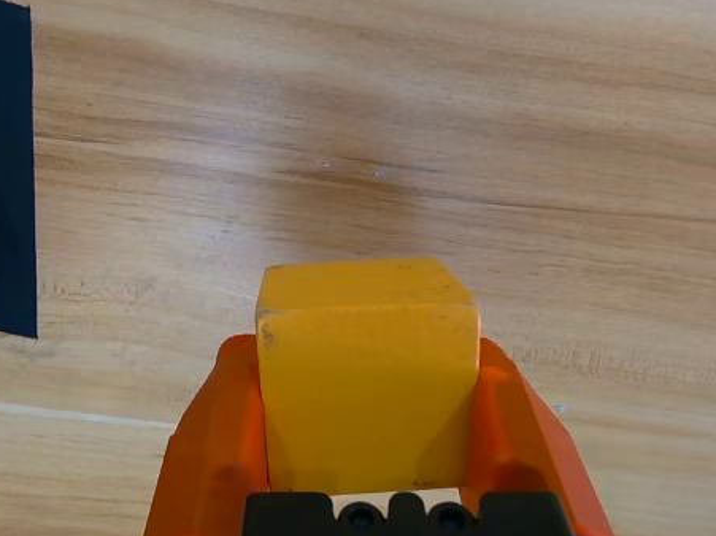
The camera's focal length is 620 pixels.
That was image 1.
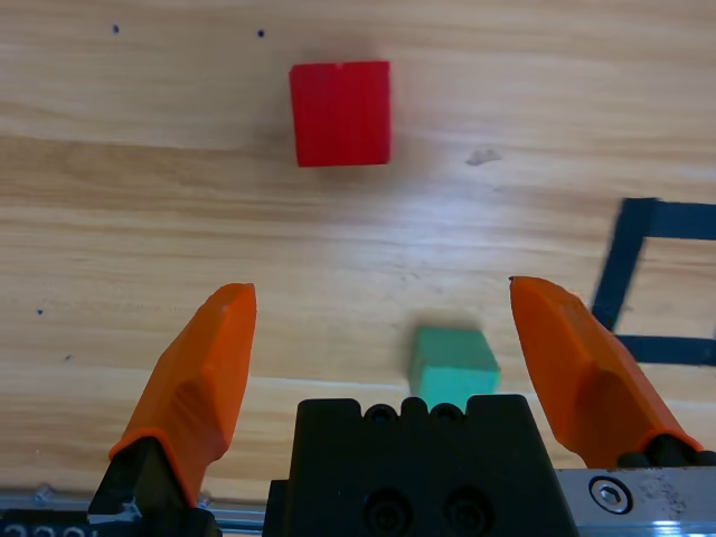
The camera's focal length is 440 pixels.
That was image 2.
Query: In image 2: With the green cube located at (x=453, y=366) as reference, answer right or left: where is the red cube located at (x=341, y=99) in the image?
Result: Left
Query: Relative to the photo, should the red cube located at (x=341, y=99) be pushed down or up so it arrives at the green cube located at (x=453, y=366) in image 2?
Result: Down
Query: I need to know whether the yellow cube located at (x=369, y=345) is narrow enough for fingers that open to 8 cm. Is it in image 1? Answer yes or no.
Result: Yes
